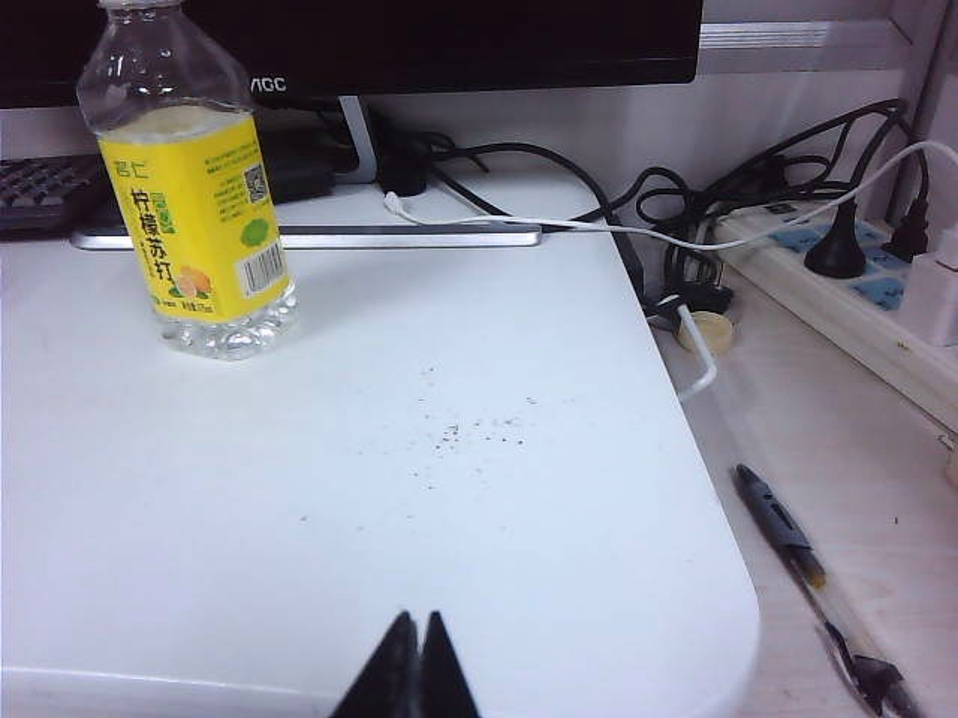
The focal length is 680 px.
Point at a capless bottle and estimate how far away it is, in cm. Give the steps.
Position in the image: (189, 180)
Edges: (117, 198), (259, 146)
Size in the image = √((259 - 117)² + (198 - 146)²) = 151 px
Actual size ≈ 6.2 cm
Distance from the camera = focal length × actual size / size in the image = 680 × 6.2 / 151 = 27.9 cm
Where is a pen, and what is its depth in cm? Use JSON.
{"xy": [794, 546], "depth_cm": 28.5}
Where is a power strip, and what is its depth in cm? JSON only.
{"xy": [853, 286], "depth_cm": 42.3}
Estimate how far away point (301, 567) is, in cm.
22.3
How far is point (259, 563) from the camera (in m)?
0.226
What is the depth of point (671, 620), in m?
0.203
